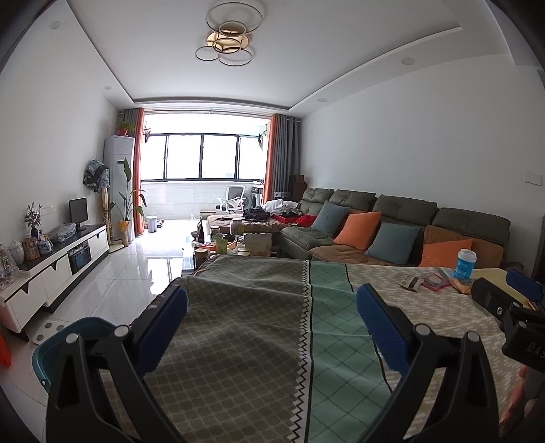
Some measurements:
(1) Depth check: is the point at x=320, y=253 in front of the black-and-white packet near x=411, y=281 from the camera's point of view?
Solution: no
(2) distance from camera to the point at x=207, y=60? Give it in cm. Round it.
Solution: about 169 cm
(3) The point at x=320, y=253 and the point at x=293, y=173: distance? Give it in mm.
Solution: about 2506 mm
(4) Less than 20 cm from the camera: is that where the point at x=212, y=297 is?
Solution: no
